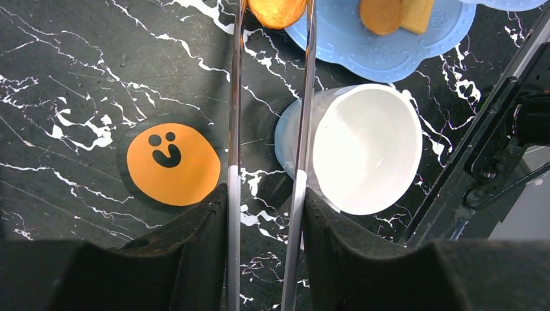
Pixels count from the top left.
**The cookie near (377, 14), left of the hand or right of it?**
Right.

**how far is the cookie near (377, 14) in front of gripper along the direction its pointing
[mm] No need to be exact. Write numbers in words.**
One hundred eighty-five millimetres.

